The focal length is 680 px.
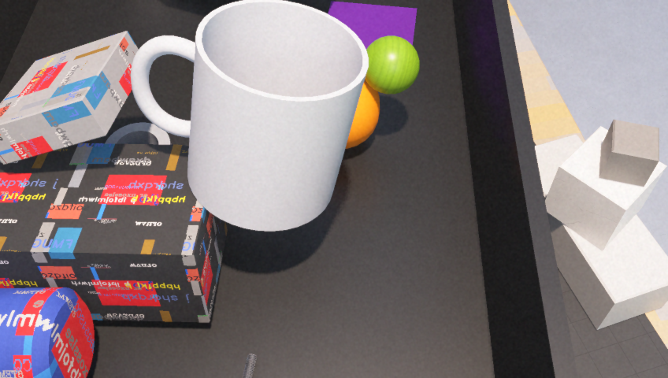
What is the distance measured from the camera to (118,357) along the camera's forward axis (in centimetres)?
41.7

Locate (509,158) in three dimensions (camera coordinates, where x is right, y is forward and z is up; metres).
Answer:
(0.098, 0.378, 0.017)

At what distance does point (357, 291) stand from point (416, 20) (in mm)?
275

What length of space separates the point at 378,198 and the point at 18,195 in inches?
9.24

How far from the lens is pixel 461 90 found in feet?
1.805

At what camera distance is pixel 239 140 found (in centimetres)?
34.6

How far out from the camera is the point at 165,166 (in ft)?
1.379

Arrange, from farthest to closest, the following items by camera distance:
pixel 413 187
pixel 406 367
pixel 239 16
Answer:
pixel 413 187 → pixel 406 367 → pixel 239 16

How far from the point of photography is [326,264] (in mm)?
455

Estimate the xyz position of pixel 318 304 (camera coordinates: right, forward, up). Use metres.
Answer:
(-0.010, 0.437, -0.074)

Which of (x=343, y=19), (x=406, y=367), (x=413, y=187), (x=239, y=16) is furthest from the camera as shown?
(x=343, y=19)

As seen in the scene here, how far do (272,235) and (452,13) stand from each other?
0.909 ft

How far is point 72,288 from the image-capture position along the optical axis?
1.301 feet

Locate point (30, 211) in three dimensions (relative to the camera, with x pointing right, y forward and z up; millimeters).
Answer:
(-176, 395, -13)

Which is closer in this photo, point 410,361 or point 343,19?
point 410,361

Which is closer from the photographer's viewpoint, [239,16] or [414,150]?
[239,16]

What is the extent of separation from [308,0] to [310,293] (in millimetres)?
300

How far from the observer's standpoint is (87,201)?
400 mm

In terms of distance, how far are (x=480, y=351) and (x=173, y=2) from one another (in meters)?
0.414

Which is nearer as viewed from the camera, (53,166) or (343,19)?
(53,166)

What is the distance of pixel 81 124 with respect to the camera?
381mm

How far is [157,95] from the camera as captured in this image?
1.809ft

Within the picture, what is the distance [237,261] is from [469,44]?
241 mm
